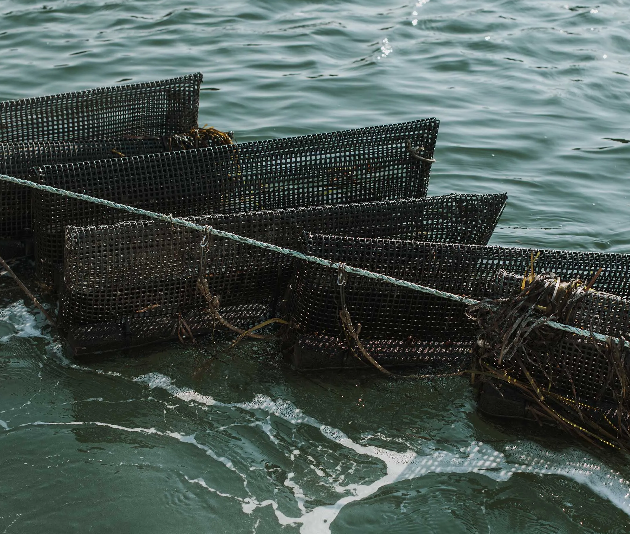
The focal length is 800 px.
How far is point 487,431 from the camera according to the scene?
488 centimetres

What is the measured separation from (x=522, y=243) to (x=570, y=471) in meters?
3.38

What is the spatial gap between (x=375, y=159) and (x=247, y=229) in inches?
60.1

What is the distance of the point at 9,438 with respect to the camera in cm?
463

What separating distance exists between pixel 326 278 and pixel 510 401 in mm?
1347

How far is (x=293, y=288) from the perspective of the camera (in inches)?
210

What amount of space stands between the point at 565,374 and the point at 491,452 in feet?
2.08

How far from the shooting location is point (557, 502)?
4.39 metres

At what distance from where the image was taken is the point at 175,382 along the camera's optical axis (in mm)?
5179

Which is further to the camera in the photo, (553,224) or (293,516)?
(553,224)

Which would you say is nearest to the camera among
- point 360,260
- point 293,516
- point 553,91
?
point 293,516

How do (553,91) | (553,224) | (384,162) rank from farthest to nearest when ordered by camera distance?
(553,91)
(553,224)
(384,162)

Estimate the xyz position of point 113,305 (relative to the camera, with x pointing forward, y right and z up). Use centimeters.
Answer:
(522, -132, -25)

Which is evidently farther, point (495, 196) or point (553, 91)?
point (553, 91)

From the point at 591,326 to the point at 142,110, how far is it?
422 centimetres

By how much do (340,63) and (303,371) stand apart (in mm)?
7511

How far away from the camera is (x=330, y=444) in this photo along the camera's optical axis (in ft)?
15.5

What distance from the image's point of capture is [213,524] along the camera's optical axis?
4100 mm

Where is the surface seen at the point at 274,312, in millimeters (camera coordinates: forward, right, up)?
(5704, -288, -327)

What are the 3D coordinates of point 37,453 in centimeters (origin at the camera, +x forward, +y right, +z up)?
(453, -159, -106)

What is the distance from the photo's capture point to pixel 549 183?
885 centimetres

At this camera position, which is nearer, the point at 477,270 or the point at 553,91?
the point at 477,270

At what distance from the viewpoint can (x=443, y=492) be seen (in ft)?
14.5
